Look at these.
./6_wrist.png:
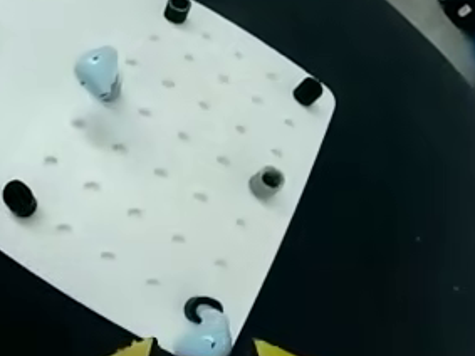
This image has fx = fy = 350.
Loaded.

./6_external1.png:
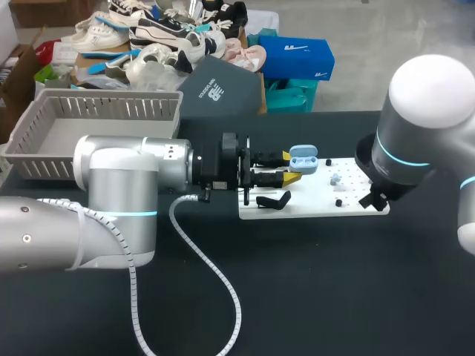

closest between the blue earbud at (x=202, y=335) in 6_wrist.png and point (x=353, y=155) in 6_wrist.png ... the blue earbud at (x=202, y=335) in 6_wrist.png
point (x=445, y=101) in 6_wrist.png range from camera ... 272 mm
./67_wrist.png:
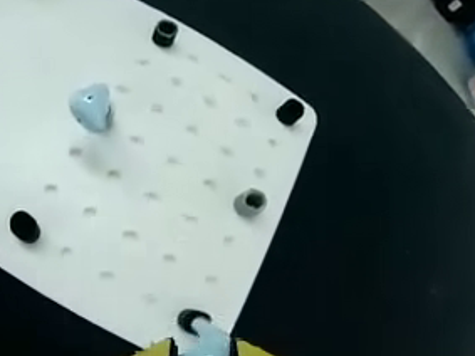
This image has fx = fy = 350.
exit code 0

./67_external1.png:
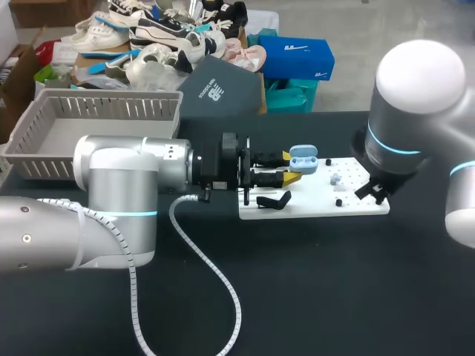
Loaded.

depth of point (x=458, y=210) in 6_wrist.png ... 230 mm
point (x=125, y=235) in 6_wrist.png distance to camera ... 129 mm
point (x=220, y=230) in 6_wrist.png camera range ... 144 mm
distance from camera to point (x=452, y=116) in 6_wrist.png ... 269 mm
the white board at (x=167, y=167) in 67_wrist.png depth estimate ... 160 mm
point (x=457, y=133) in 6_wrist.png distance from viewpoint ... 264 mm
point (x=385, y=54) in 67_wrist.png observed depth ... 283 mm
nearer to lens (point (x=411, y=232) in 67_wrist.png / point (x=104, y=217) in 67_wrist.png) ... point (x=104, y=217) in 67_wrist.png
